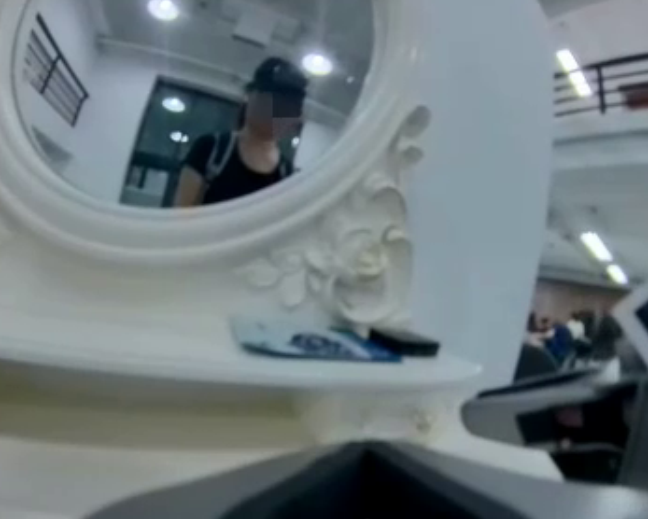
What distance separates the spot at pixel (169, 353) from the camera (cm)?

17.1 centimeters

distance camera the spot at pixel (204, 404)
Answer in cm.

26.1 centimeters

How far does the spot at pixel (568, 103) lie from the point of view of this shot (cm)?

239.2 centimeters

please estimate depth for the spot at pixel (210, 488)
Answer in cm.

5.9 centimeters

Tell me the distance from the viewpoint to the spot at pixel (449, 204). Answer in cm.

46.8 centimeters

